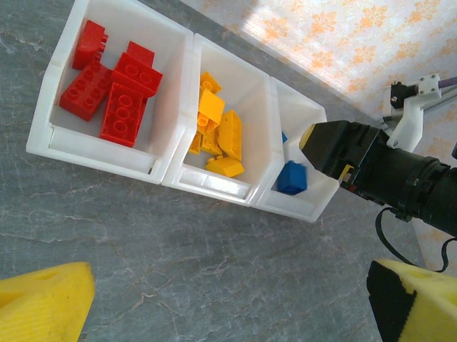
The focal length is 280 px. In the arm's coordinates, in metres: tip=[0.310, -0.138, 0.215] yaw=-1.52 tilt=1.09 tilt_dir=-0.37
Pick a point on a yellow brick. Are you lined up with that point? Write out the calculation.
Yellow brick: at (208, 82)
Going straight down, the gripper lands at: (86, 302)
Offset right in the picture: about 0.083 m
Offset up in the picture: about 0.263 m
Picture right, in the arm's axes = (cos(yaw), sin(yaw)) = (cos(-1.52), sin(-1.52)) = (0.051, -0.999)
Picture up, in the arm's axes = (-sin(yaw), cos(yaw)) = (0.999, 0.051)
Move = offset right * picture right + offset up * picture up = 0.083 * (0.051, -0.999) + 0.263 * (0.999, 0.051) = (0.267, -0.070) m
New position = tip + move = (0.310, -0.138) + (0.267, -0.070) = (0.577, -0.208) m
Length of the move = sqrt(0.267^2 + (-0.070)^2) = 0.276 m
Lined up (within 0.02 m)? 0.276 >= 0.02, so no
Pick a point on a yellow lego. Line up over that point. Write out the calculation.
Yellow lego: at (227, 167)
Going straight down, the gripper lands at: (86, 302)
Offset right in the picture: about 0.123 m
Offset up in the picture: about 0.154 m
Picture right, in the arm's axes = (cos(yaw), sin(yaw)) = (cos(-1.52), sin(-1.52)) = (0.051, -0.999)
Picture up, in the arm's axes = (-sin(yaw), cos(yaw)) = (0.999, 0.051)
Move = offset right * picture right + offset up * picture up = 0.123 * (0.051, -0.999) + 0.154 * (0.999, 0.051) = (0.160, -0.115) m
New position = tip + move = (0.310, -0.138) + (0.160, -0.115) = (0.470, -0.253) m
Length of the move = sqrt(0.160^2 + (-0.115)^2) = 0.197 m
Lined up before moving (within 0.02 m)? 0.197 >= 0.02, so no
